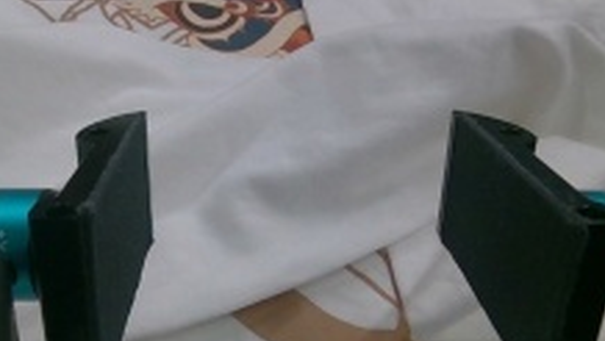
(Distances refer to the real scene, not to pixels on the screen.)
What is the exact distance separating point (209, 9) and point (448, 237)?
0.592 ft

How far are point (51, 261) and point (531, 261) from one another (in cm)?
6.5

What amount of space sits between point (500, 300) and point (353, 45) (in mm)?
159

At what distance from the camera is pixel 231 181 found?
0.658ft

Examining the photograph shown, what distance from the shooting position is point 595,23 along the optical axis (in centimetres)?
32.5

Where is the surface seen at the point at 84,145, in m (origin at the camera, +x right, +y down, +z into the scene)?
(-0.035, -0.004, 0.093)

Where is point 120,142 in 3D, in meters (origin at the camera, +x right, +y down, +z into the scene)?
(-0.028, -0.004, 0.091)

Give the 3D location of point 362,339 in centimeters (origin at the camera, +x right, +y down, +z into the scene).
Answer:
(1.6, 4.7, 17.3)

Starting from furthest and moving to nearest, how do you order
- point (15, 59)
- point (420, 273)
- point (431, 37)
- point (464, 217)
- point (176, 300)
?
1. point (431, 37)
2. point (15, 59)
3. point (420, 273)
4. point (176, 300)
5. point (464, 217)

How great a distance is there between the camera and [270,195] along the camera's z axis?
200mm

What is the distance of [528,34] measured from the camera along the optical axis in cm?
25.5

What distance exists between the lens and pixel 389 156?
0.220 m

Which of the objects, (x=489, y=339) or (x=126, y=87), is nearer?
(x=489, y=339)

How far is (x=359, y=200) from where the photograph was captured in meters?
0.207

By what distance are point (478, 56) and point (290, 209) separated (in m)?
0.111

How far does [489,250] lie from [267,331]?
0.279 feet

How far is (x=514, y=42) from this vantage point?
25.5cm

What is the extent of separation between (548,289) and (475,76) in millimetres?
179

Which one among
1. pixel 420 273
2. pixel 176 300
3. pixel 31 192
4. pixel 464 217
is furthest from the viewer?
pixel 420 273

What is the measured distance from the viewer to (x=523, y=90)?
0.251 m

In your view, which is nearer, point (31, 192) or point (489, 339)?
point (31, 192)

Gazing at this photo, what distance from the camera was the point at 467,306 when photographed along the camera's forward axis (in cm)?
18.8
